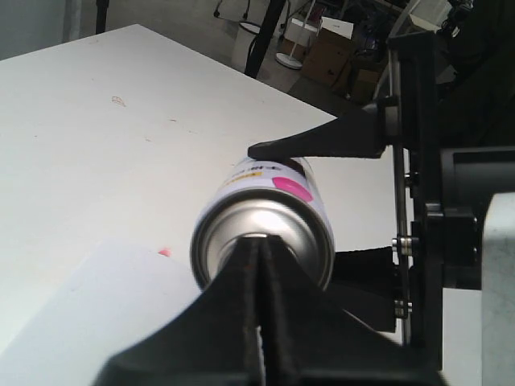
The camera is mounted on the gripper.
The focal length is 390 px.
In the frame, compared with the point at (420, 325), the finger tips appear higher.
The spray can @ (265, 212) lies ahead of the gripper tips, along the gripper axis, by 1.0 inches.
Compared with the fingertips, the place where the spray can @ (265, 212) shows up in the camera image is higher.
